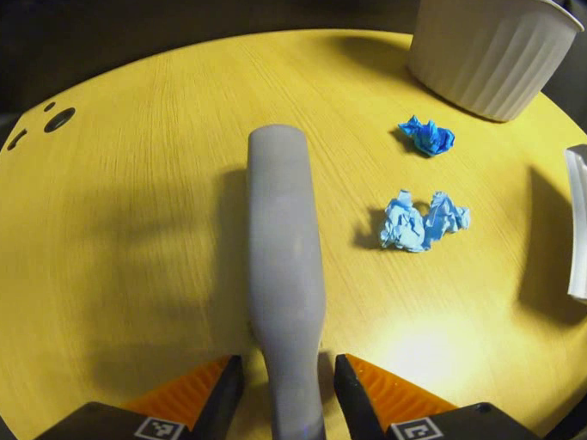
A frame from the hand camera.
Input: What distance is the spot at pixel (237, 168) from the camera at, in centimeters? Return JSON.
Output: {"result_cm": 19.6}
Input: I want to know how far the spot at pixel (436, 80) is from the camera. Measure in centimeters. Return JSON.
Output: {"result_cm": 25.5}
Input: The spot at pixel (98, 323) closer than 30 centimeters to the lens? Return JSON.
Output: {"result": true}
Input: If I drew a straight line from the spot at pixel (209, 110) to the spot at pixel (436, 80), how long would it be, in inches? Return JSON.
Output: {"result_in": 10.1}
